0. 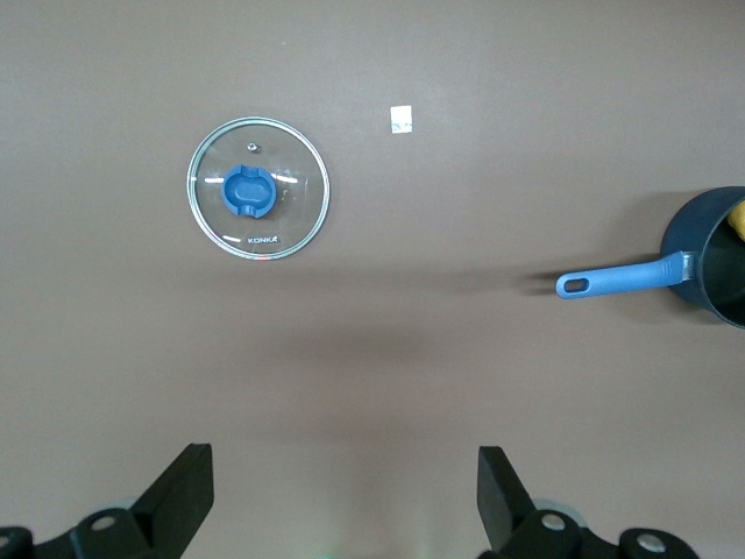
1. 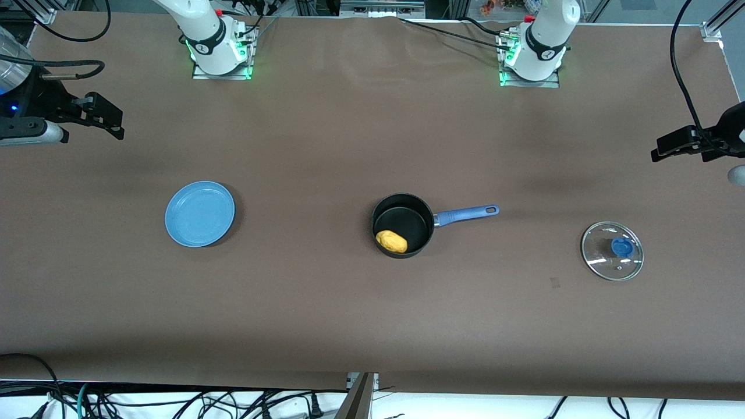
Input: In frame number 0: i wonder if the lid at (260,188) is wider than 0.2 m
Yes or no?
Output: No
